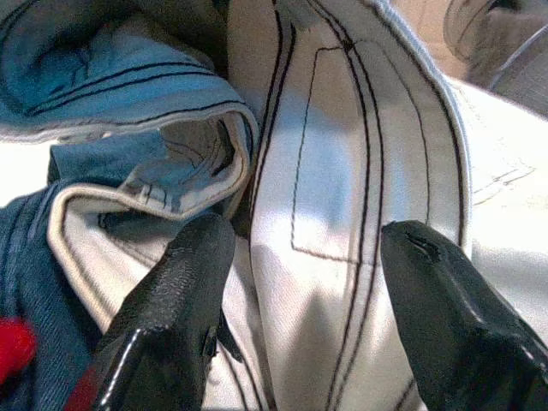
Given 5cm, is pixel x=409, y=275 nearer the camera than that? no
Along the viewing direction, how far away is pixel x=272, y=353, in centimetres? 11.2
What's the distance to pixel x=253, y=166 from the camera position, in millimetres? 133
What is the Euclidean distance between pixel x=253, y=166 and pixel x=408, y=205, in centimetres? 5.8
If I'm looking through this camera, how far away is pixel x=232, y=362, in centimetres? 11.5
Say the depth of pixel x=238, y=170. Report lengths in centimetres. 13.2
